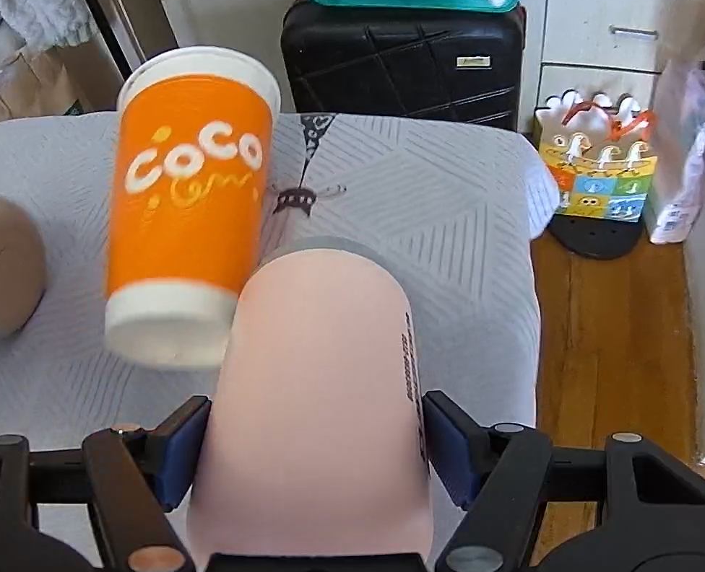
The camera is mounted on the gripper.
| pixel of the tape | Not found. |
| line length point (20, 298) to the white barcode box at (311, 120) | Not in frame. |
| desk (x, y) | (451, 185) |
